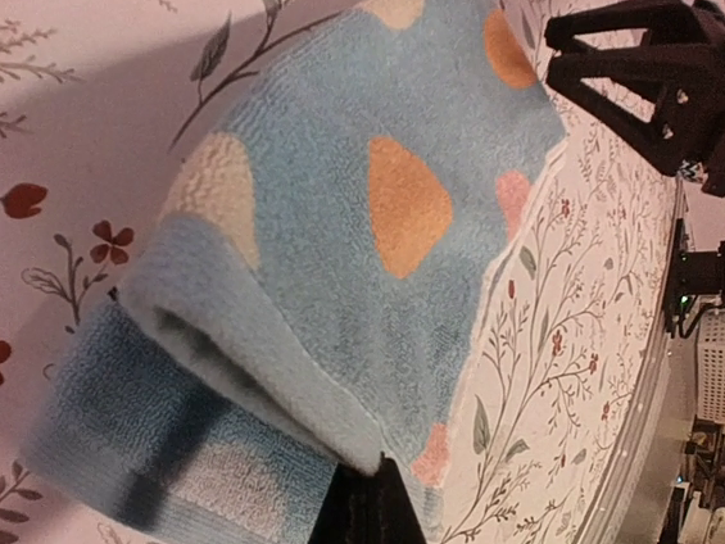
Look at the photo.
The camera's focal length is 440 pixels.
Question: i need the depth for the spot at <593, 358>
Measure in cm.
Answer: Depth: 29 centimetres.

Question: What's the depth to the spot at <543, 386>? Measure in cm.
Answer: The spot at <543, 386> sits about 24 centimetres away.

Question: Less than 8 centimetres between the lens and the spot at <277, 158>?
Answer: Nope.

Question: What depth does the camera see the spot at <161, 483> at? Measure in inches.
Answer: I'd say 4 inches.

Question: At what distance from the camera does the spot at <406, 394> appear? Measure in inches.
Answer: 6 inches, roughly.

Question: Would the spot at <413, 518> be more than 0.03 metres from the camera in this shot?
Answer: Yep.

